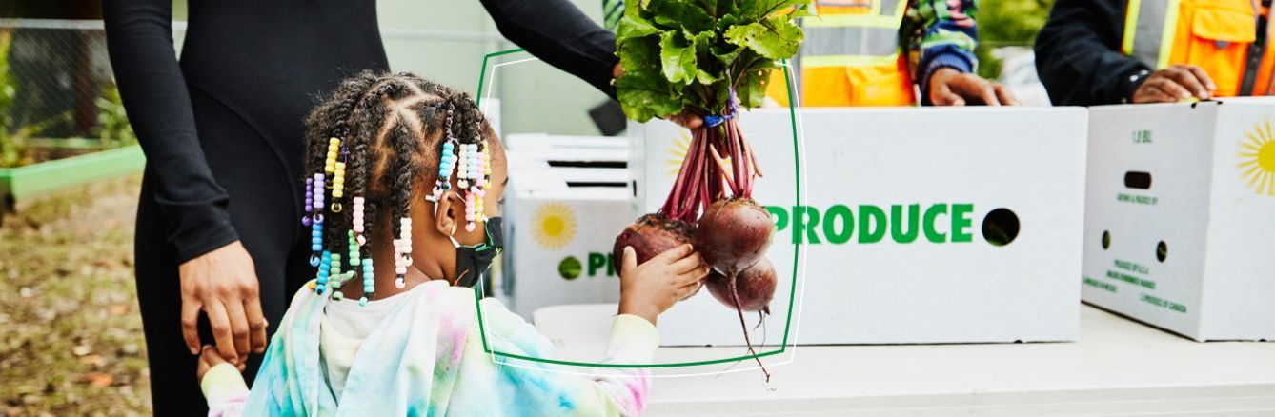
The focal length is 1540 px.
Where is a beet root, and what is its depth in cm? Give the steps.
Position in the image: (649, 239)
Edges: (611, 251), (689, 226)
Span in pixels = √((689 − 611)² + (251 − 226)²) = 82 px
True span ≈ 7.3 cm
Depth = focal length × true span ÷ span in pixels = 1540 × 7.3 ÷ 82 = 137.1 cm
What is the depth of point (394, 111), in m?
1.29
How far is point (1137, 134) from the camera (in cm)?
184.5
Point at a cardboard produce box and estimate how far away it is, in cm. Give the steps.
Position in the image: (900, 226)
Edges: (640, 210), (1080, 222)
Span in pixels = √((1080 − 640)² + (222 − 210)²) = 440 px
True span ≈ 49.0 cm
Depth = focal length × true span ÷ span in pixels = 1540 × 49.0 ÷ 440 = 171.5 cm
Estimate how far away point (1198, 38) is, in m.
2.15
